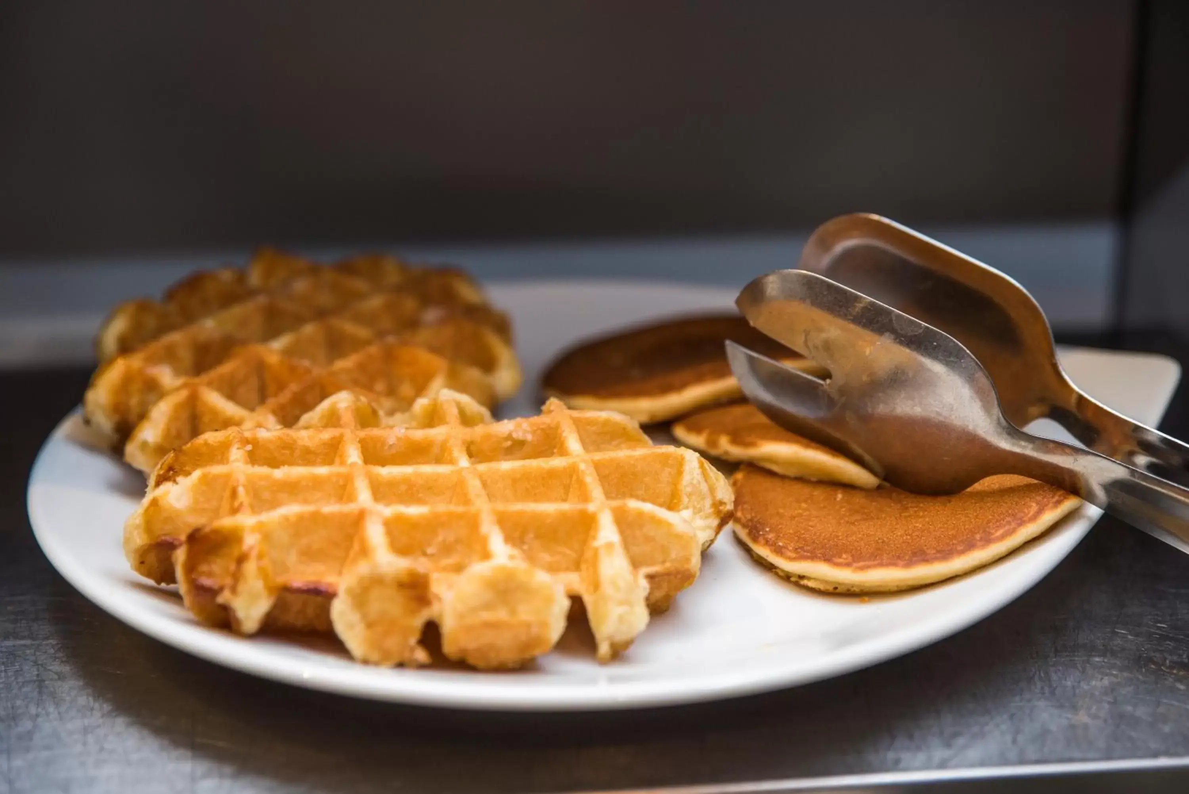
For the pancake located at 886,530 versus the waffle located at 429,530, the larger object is the waffle.
